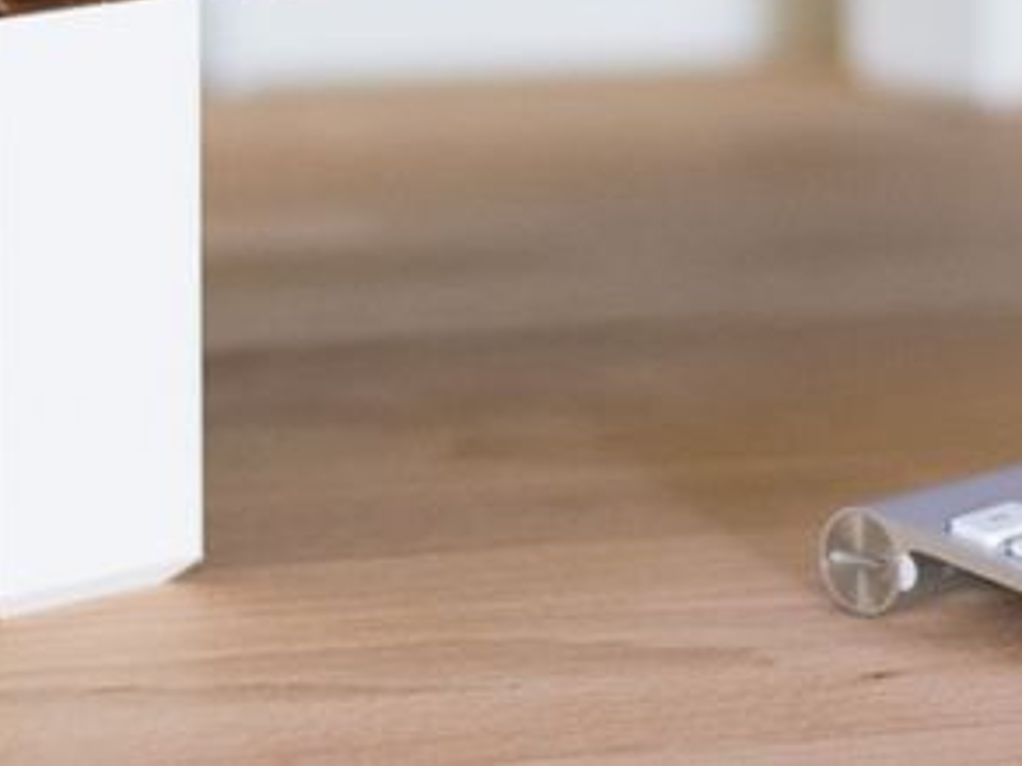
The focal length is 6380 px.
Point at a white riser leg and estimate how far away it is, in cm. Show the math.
Pixel: (12, 302)
Edge pixels: (5, 22), (26, 610)
Apparent size = √((26 - 5)² + (610 - 22)²) = 588 px
Actual size ≈ 7.5 cm
Distance from the camera = focal length × actual size / apparent size = 6380 × 7.5 / 588 = 81.4 cm
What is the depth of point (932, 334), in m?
0.956
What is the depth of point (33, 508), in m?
0.814
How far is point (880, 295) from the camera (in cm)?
98.1
